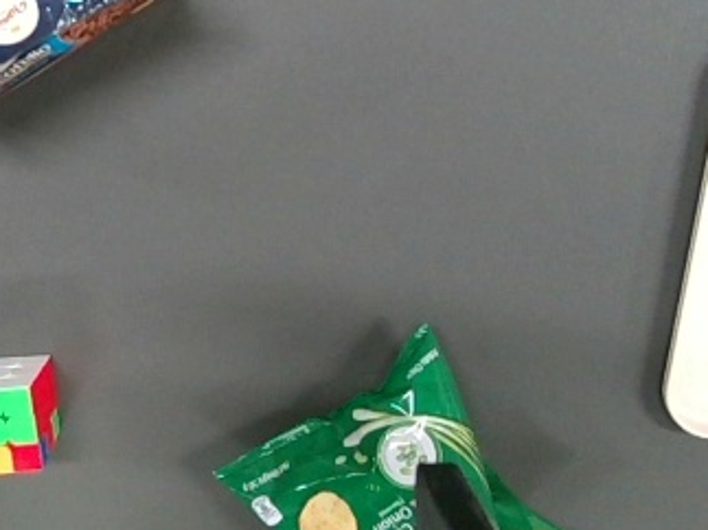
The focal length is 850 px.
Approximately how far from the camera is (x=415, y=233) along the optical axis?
1.705 ft

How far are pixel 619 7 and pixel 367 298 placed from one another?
21.9 centimetres

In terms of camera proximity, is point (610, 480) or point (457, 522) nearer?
point (457, 522)

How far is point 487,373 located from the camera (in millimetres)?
555

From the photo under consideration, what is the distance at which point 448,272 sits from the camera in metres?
0.531

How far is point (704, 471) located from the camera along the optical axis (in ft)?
1.941

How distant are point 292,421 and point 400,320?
0.094m

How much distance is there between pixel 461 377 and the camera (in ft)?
1.816

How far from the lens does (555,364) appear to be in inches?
21.98

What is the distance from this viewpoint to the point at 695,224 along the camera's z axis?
1.775 ft

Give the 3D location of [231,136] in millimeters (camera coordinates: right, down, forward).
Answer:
(-71, -74, 485)

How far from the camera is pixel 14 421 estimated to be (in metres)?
0.444

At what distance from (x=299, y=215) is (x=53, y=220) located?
146mm

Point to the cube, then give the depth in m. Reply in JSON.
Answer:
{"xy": [1, 415], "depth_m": 0.442}

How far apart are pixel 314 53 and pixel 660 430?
0.325 m

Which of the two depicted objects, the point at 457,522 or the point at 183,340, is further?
the point at 183,340

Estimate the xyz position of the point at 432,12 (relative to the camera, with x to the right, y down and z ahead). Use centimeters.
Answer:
(4.3, -14.2, 47.7)
